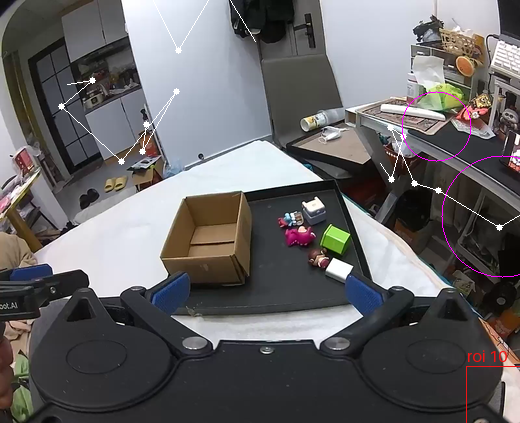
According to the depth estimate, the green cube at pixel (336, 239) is 0.475 metres from the camera.
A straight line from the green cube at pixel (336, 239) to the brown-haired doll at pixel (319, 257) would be 0.050 metres long.
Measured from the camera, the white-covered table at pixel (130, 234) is 0.677 metres away.
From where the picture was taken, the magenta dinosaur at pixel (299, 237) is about 0.522 metres away.
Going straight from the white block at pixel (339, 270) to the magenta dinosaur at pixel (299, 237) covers 0.117 metres.
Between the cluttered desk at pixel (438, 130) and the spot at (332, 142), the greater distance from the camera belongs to the spot at (332, 142).
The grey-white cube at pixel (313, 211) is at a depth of 0.552 metres.
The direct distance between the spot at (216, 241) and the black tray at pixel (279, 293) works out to 0.209 metres.
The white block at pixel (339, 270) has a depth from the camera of 0.449 metres.
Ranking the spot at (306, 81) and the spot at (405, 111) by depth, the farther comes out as the spot at (306, 81).
